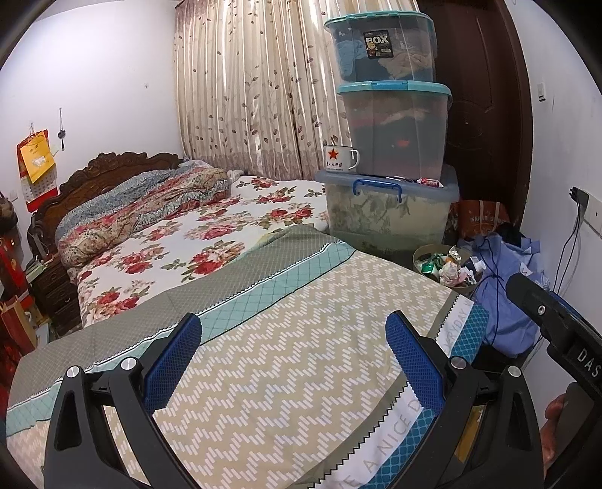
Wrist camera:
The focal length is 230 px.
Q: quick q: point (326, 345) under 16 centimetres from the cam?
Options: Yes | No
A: No
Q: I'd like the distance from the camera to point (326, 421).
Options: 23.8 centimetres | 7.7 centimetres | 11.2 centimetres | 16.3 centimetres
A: 23.8 centimetres
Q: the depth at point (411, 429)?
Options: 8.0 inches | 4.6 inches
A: 8.0 inches
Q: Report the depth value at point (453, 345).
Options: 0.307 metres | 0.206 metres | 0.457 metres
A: 0.307 metres
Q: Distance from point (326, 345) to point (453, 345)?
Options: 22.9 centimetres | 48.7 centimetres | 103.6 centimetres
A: 22.9 centimetres
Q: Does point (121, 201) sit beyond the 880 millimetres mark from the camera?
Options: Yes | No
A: Yes
